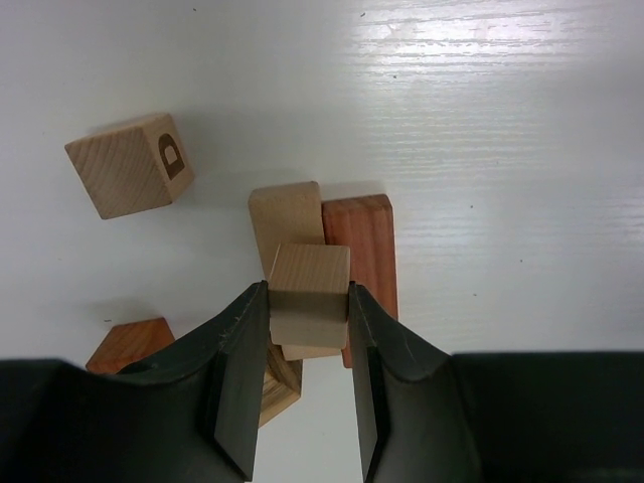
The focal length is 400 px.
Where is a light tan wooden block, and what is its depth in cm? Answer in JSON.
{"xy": [133, 168], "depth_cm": 14.1}
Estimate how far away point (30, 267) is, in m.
0.192
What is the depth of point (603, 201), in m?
0.179
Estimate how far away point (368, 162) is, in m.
0.170
